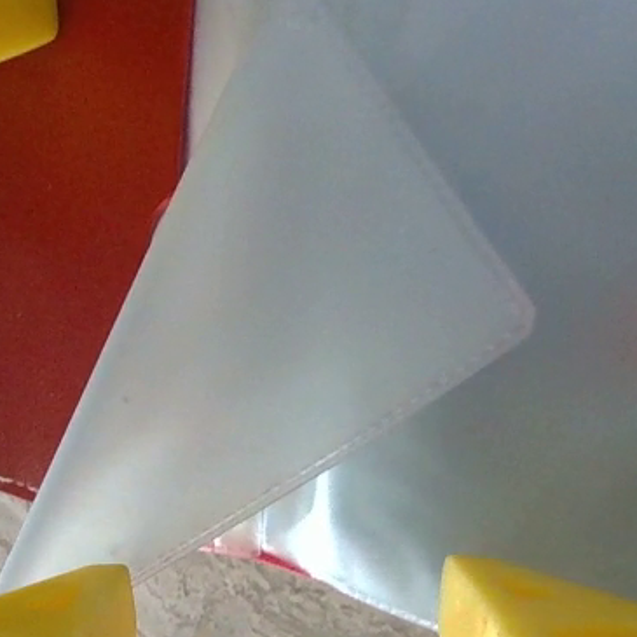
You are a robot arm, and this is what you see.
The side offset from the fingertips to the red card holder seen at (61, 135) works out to 1.6 inches left.
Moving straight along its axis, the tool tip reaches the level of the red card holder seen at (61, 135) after 2.3 inches.
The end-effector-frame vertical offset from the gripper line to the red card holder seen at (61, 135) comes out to 2.0 inches up.
